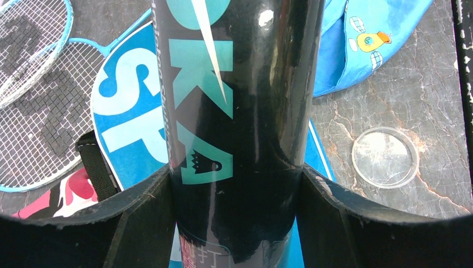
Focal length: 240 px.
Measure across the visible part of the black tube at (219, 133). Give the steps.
Real size ≈ 5.6 cm
Opposite edges: (165, 133), (306, 133)
Apparent size = 306 - 165 = 141 px
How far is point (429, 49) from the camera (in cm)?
28.2
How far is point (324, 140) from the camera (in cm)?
27.6
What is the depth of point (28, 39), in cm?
37.8
